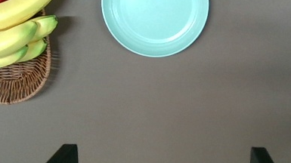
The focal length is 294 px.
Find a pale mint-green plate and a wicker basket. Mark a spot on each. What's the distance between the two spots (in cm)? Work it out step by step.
Pale mint-green plate: at (155, 2), depth ~ 55.8 cm
Wicker basket: at (4, 84), depth ~ 58.8 cm
Gap across the image ~ 34.9 cm
Depth gap = 58.8 - 55.8 = 3.0 cm
Total distance = sqrt(gap across the image**2 + depth gap**2) = sqrt(34.9**2 + 3.0**2) = 35.0 cm
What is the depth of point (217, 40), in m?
0.58
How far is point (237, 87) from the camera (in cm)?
60.2
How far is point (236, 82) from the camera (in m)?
0.60
